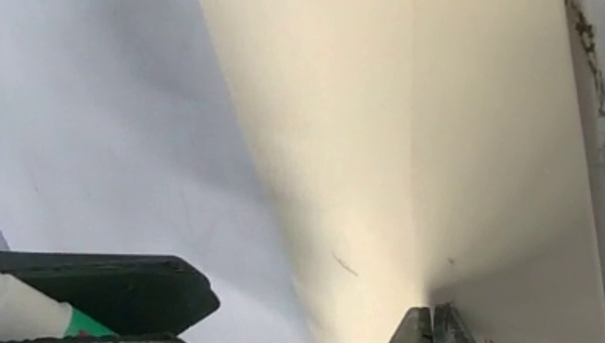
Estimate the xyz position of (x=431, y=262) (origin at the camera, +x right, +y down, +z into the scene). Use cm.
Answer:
(2.8, 2.0, 14.6)

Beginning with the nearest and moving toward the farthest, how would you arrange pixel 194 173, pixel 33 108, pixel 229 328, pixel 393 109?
pixel 393 109, pixel 194 173, pixel 229 328, pixel 33 108

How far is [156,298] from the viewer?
168 millimetres

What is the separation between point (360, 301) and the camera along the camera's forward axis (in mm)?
180

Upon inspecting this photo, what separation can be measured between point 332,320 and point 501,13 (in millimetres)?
118

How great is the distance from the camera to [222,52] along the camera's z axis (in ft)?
0.603

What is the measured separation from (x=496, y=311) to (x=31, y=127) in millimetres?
309

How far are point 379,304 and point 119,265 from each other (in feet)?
0.206

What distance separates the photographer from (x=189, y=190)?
0.245 meters

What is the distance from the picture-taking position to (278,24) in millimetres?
158

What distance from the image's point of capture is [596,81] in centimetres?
9.5

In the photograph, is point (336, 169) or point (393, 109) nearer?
point (393, 109)

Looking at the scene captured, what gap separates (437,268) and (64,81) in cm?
21.1

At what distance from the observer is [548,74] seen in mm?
102

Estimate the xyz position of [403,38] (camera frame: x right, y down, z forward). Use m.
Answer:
(0.019, -0.024, 0.126)

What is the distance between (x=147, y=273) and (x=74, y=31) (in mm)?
134

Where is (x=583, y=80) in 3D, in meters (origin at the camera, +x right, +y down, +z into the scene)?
(0.042, -0.014, 0.097)

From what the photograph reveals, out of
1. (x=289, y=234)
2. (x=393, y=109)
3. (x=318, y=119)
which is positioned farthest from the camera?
(x=289, y=234)

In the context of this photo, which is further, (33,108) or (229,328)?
(33,108)

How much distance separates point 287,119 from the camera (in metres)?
0.172

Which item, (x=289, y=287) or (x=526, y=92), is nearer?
(x=526, y=92)

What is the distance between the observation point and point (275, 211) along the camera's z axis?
19.8 centimetres

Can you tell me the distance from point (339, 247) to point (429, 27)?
7.4 centimetres
